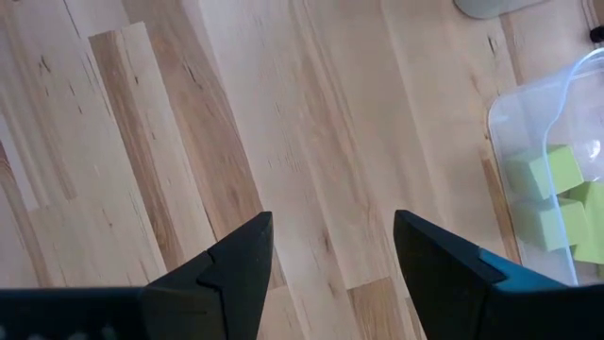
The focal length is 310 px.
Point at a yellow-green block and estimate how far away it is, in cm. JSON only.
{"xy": [525, 164], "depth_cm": 21.7}
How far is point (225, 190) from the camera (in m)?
0.240
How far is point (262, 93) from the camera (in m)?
0.237
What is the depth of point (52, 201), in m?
0.236
